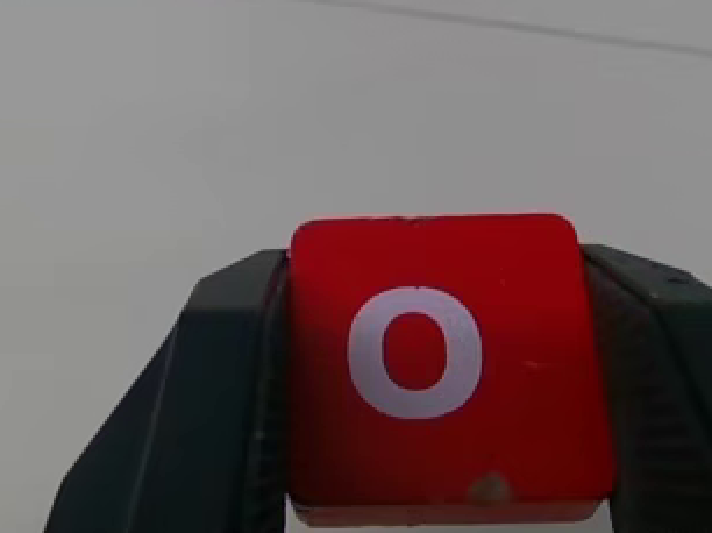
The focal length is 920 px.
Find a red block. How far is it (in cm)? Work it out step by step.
Location: (447, 396)
Endpoints: (445, 220), (452, 522)
Apparent size = sqrt((452 - 445)**2 + (522 - 220)**2) = 302 px
Physical size ~ 2.9 cm
Distance = focal length * physical size / apparent size = 920 * 2.9 / 302 = 8.8 cm
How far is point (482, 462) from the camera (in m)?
0.085
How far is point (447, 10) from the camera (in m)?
0.230
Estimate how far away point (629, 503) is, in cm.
8.1
